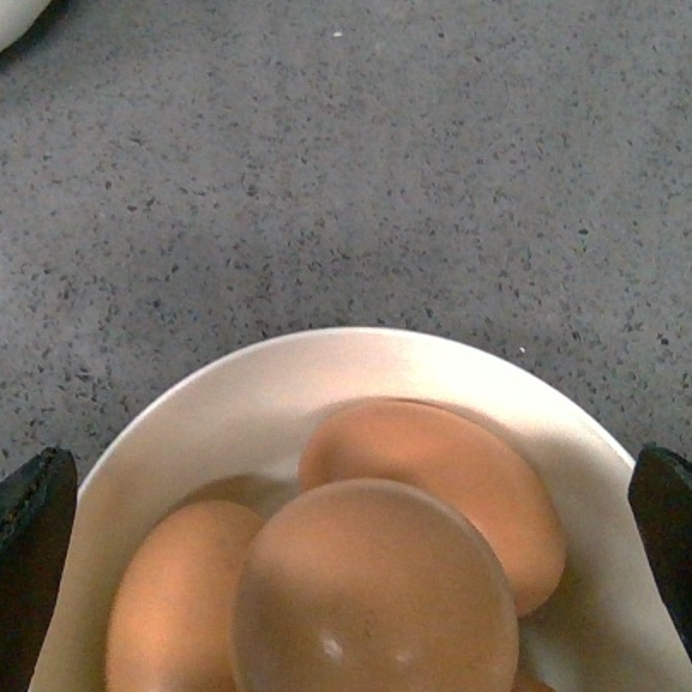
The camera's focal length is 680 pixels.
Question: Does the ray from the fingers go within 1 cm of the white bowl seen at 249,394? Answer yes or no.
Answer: No

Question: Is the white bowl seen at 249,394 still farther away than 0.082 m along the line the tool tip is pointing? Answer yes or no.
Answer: No

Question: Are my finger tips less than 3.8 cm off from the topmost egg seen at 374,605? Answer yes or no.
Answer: Yes

